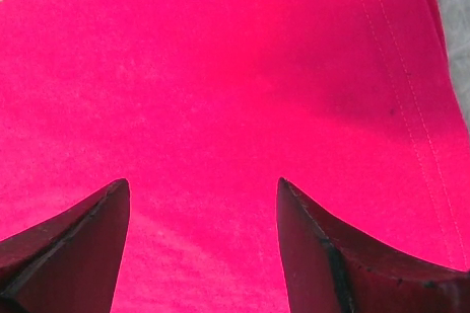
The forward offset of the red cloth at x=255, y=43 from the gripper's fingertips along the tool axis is 6.3 centimeters.
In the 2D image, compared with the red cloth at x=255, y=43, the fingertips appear lower.
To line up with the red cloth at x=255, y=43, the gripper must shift right.
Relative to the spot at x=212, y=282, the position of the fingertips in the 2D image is higher.
